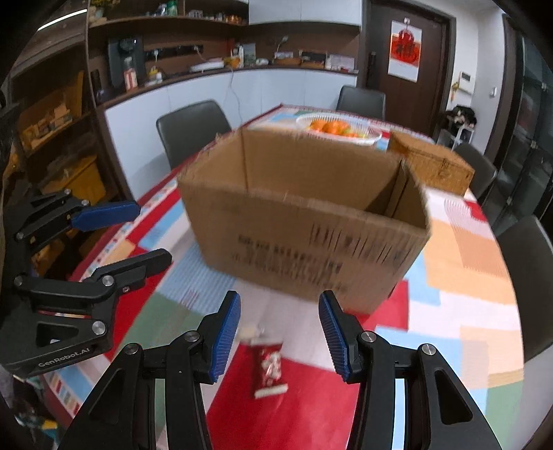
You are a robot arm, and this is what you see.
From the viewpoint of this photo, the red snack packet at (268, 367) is 19.5 centimetres away.
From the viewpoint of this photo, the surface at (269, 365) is 19.5 centimetres away.
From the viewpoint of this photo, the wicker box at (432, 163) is 41.8 centimetres away.
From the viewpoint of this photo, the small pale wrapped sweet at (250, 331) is 22.4 centimetres away.
